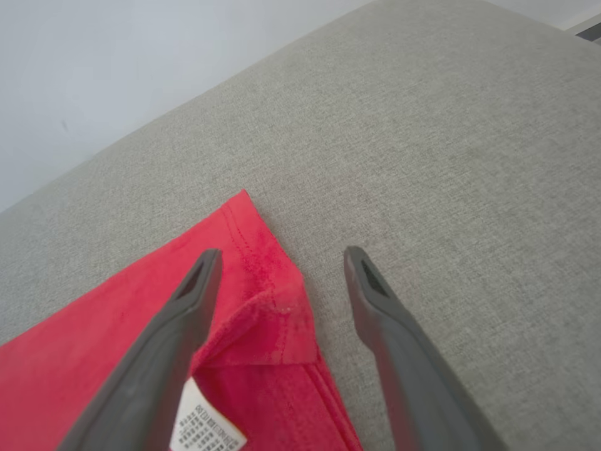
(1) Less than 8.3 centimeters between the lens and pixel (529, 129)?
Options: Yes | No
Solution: No
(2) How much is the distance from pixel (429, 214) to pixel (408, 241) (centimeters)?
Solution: 1.8 centimeters
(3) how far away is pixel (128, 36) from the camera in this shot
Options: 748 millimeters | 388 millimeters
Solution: 388 millimeters
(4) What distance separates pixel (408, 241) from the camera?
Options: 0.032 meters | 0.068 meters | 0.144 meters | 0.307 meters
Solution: 0.144 meters
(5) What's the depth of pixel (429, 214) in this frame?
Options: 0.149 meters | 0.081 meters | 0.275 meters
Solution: 0.149 meters
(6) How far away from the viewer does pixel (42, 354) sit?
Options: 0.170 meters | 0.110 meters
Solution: 0.170 meters
